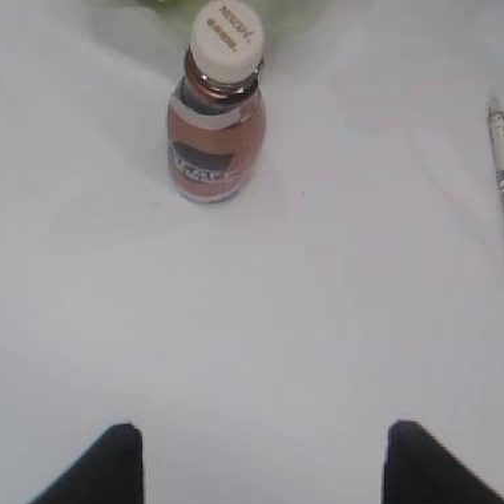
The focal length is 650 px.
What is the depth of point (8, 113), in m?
0.436
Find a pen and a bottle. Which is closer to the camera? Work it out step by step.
Pen: at (500, 129), depth: about 47.0 cm
Bottle: at (217, 113), depth: about 32.4 cm
Comparison: 32.4 < 47.0
Closer to the camera: bottle
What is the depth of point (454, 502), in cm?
8.9
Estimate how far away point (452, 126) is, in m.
0.469
